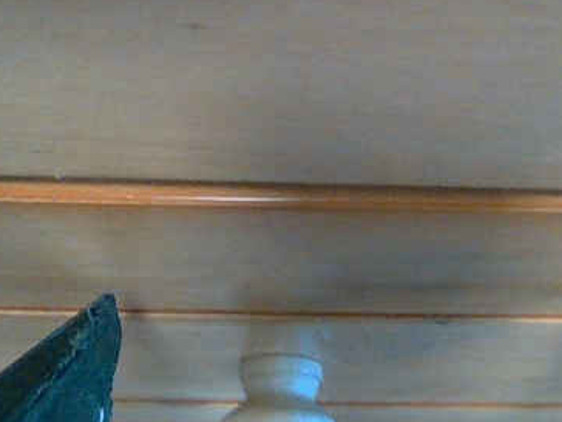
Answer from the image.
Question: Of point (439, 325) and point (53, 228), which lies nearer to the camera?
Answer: point (53, 228)

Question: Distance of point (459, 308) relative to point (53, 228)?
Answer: 6.7 cm

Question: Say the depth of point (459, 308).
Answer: 10.6 cm

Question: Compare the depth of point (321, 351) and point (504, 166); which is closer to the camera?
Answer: point (504, 166)

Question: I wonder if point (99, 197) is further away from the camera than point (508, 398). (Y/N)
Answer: N

